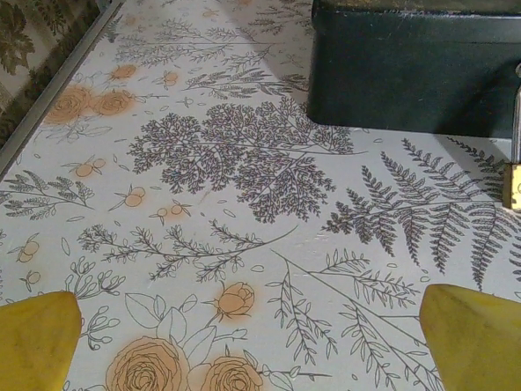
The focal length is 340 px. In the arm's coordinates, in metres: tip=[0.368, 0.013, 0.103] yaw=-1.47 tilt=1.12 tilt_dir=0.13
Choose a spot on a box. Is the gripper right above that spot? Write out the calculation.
Box: pixel (415, 52)
Where the gripper would land: (260, 364)
Error right in the picture ≈ 0.091 m
Error up in the picture ≈ 0.137 m
Picture right, in the arm's axes = (cos(yaw), sin(yaw)) = (cos(-1.47), sin(-1.47)) = (0.101, -0.995)
Picture up, in the arm's axes = (-sin(yaw), cos(yaw)) = (0.995, 0.101)
Move = error right × picture right + error up × picture up = 0.091 × (0.101, -0.995) + 0.137 × (0.995, 0.101) = (0.146, -0.077) m
Target = tip + move = (0.368, 0.013) + (0.146, -0.077) = (0.514, -0.064) m
Distance to move = √(0.146² + (-0.077)²) = 0.165 m
Lined up (within 0.02 m)? 0.165 ≥ 0.02, so no
